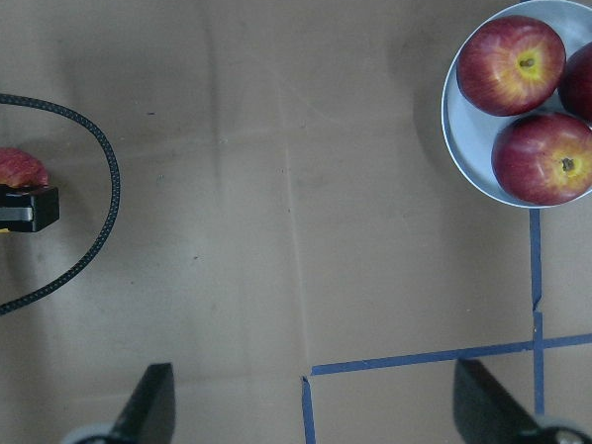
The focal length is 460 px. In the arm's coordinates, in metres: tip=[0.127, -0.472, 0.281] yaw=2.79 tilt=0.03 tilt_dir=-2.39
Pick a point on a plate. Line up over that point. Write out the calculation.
Plate: at (469, 130)
Going straight down, the gripper lands at: (288, 247)
Error right in the image ≈ 0.168 m
Error up in the image ≈ 0.106 m
Image right, in the arm's axes = (cos(yaw), sin(yaw)) = (cos(2.79), sin(2.79)) = (-0.939, 0.344)
Image up, in the arm's axes = (-sin(yaw), cos(yaw)) = (-0.344, -0.939)
Move = error right × image right + error up × image up = 0.168 × (-0.939, 0.344) + 0.106 × (-0.344, -0.939) = (-0.194, -0.042) m
Target = tip + move = (0.127, -0.472) + (-0.194, -0.042) = (-0.067, -0.514) m
Length of the move = √((-0.194)² + (-0.042)²) = 0.198 m
Lined up to begin with (within 0.02 m)? 0.198 ≥ 0.02, so no
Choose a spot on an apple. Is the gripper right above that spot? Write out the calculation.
Apple: at (511, 62)
Going straight down, the gripper lands at: (288, 247)
Error right in the image ≈ 0.172 m
Error up in the image ≈ 0.150 m
Image right, in the arm's axes = (cos(yaw), sin(yaw)) = (cos(2.79), sin(2.79)) = (-0.939, 0.344)
Image up, in the arm's axes = (-sin(yaw), cos(yaw)) = (-0.344, -0.939)
Move = error right × image right + error up × image up = 0.172 × (-0.939, 0.344) + 0.150 × (-0.344, -0.939) = (-0.213, -0.082) m
Target = tip + move = (0.127, -0.472) + (-0.213, -0.082) = (-0.086, -0.554) m
Length of the move = √((-0.213)² + (-0.082)²) = 0.228 m
Lined up (within 0.02 m)? 0.228 ≥ 0.02, so no
